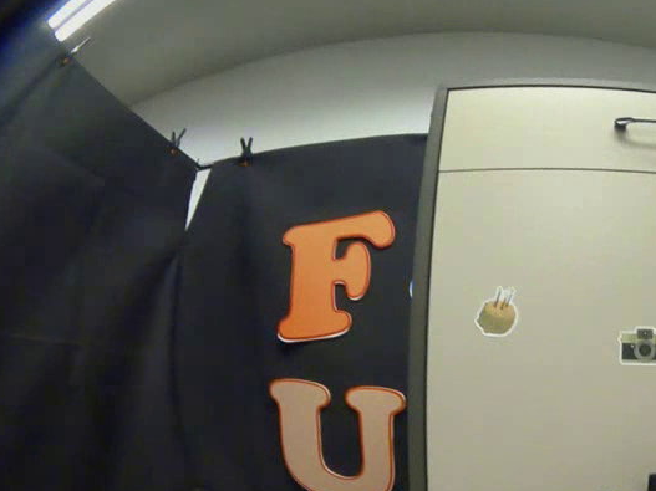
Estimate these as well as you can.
(1) how far is it the beige cabinet at column 554, row 465 to the spot at pixel column 350, row 156
A. 171.4cm
B. 97.7cm
Solution: B
(2) how far is it the spot at pixel column 329, row 188 to the spot at pixel column 608, row 417
A. 89.7cm
B. 55.0cm
C. 146.3cm
D. 33.7cm
Solution: A
(3) how far is it the spot at pixel column 359, row 412 to the spot at pixel column 611, row 270
A. 44.3cm
B. 63.2cm
Solution: B
